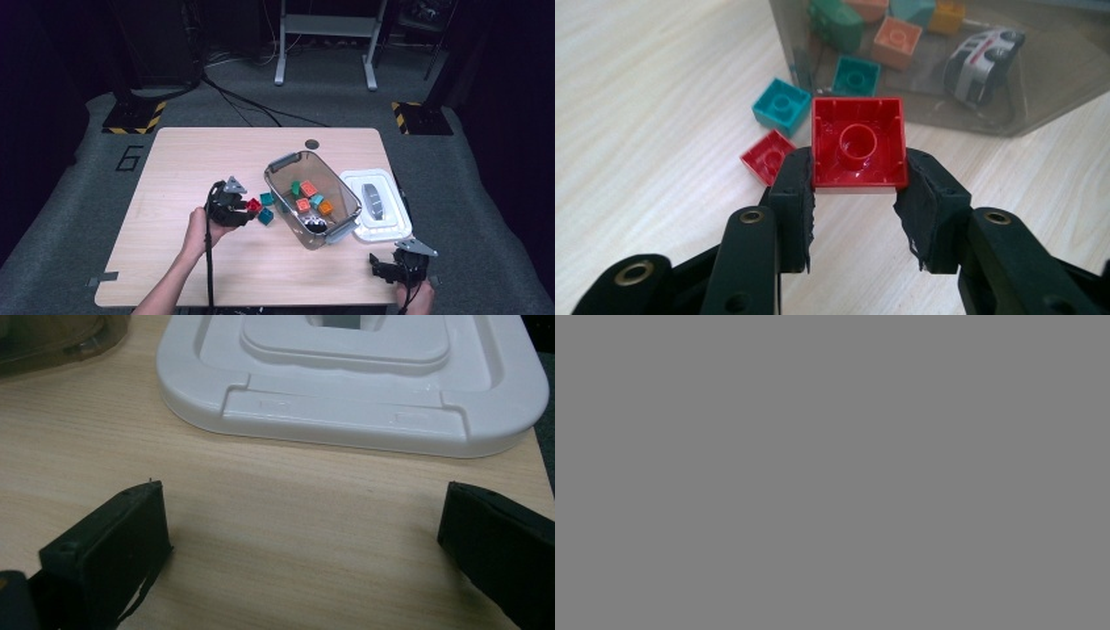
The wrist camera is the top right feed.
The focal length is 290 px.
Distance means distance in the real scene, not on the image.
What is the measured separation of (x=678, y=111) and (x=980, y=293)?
0.774ft

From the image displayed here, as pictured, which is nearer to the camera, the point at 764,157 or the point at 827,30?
the point at 827,30

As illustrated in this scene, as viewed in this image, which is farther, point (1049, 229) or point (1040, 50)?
point (1049, 229)

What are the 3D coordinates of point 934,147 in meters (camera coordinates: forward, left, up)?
(0.222, -0.081, 0.008)

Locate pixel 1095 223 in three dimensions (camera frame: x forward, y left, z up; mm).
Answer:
(202, -189, -47)

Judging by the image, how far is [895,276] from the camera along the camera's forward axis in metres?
0.185

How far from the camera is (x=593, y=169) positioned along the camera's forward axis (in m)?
0.206

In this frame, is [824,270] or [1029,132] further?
[1029,132]

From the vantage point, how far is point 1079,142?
228mm

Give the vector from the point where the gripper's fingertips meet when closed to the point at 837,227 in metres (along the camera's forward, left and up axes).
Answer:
(0.082, 0.005, -0.041)

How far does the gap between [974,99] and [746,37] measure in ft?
0.656

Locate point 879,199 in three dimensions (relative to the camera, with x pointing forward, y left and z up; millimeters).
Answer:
(204, -33, -29)

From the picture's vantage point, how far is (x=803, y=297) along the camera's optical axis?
178mm

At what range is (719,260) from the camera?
57 millimetres

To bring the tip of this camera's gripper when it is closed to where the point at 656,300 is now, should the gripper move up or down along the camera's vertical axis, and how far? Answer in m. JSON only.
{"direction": "down", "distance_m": 0.019}

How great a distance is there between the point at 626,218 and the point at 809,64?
0.163 m

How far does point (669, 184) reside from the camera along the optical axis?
0.204 meters

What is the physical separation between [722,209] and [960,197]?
16.7cm

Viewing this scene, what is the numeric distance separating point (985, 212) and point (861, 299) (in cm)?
13.2

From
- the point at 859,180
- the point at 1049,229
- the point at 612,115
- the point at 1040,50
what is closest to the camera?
the point at 859,180

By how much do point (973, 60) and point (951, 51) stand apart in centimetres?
1.4

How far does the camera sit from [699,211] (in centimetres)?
19.7

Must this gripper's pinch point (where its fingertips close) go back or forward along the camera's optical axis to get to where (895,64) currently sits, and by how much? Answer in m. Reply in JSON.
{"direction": "forward", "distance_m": 0.051}

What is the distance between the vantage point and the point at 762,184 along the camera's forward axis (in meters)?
0.206

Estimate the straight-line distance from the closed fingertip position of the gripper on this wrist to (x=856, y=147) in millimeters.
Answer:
12

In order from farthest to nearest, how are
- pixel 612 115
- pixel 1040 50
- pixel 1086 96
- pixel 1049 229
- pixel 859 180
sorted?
pixel 612 115
pixel 1049 229
pixel 1086 96
pixel 1040 50
pixel 859 180

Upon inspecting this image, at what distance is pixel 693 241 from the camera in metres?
0.189
